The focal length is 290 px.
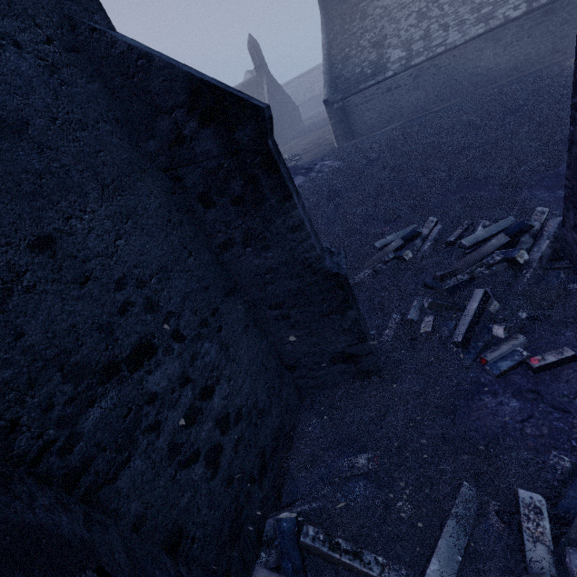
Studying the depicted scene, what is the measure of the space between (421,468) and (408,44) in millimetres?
24372

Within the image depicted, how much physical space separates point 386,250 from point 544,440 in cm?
434

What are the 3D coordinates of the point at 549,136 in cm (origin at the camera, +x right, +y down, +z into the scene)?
(761, -443, 850)

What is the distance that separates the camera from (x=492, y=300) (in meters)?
4.64

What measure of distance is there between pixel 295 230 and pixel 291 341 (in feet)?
5.25

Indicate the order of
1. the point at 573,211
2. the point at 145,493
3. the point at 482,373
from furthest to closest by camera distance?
1. the point at 573,211
2. the point at 482,373
3. the point at 145,493

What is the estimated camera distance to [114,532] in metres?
1.87

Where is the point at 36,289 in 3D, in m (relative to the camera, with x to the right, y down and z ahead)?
(-1.54, 0.01, 1.77)

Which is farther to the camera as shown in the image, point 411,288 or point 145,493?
point 411,288

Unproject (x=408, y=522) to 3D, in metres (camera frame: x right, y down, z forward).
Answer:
(1.17, 2.28, 2.84)

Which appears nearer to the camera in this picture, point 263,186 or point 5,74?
point 5,74

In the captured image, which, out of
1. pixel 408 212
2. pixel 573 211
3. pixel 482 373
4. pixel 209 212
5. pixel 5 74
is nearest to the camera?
pixel 5 74

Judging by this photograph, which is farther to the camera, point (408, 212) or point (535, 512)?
point (408, 212)

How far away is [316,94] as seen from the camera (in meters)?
74.3

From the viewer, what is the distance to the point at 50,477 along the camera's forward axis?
1702 mm

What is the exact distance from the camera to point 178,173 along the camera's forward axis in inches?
109

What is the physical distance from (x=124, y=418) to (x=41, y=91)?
232 centimetres

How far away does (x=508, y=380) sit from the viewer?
3.88 metres

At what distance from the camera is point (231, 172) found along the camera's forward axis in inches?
109

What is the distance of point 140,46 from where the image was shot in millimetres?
2380

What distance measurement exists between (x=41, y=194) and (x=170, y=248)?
999 mm

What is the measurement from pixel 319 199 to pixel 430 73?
541 inches

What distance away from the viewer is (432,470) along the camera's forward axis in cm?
307
